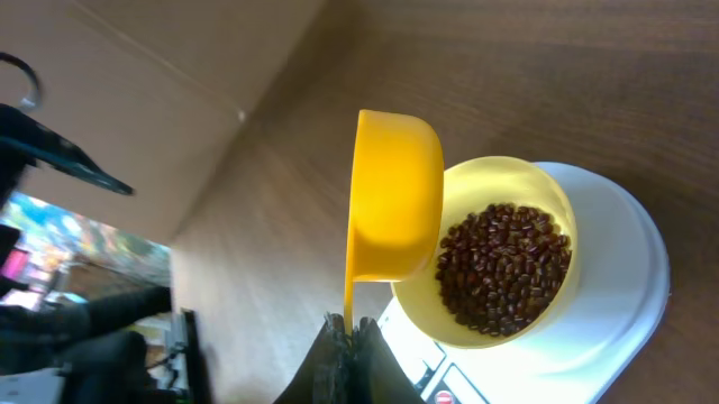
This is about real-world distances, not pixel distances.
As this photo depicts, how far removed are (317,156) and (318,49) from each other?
0.328 m

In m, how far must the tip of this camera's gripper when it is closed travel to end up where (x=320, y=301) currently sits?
0.342

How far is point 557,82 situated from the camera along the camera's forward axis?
0.326m

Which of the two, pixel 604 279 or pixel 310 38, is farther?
pixel 310 38

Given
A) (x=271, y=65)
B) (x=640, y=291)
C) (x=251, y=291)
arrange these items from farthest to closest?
(x=271, y=65) > (x=251, y=291) > (x=640, y=291)

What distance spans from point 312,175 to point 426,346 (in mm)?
343

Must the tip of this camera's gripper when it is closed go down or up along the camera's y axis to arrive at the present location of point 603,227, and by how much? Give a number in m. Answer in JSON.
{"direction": "up", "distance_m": 0.020}

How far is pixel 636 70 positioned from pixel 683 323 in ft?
0.629

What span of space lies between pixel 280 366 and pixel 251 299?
13.7 cm

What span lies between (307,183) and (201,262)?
1.062 feet

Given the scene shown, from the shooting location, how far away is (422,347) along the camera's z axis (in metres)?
0.283

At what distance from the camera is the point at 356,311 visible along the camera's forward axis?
1.235 feet

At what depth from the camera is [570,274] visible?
173 mm

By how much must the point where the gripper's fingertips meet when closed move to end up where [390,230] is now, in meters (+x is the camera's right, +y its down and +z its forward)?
(0.010, -0.026, 0.016)

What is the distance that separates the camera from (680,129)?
9.56 inches

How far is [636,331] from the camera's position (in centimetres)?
19.4

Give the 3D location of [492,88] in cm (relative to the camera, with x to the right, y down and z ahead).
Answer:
(14.2, -11.9, 38.0)

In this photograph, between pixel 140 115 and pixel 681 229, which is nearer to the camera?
pixel 681 229

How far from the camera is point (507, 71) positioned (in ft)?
1.229

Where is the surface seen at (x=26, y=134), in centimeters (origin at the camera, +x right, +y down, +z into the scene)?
(-19.8, -4.0, 21.7)

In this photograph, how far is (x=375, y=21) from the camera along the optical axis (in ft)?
2.122

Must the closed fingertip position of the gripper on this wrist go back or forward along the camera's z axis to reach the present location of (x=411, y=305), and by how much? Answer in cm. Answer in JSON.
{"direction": "forward", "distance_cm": 14.4}

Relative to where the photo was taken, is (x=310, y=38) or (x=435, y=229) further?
(x=310, y=38)

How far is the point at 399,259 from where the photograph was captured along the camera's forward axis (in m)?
0.113

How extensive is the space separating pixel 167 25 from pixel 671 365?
0.939m

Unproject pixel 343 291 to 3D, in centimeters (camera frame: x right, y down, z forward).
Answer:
(-1.5, 10.0, 40.6)

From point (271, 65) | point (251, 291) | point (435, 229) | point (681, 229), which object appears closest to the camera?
point (435, 229)
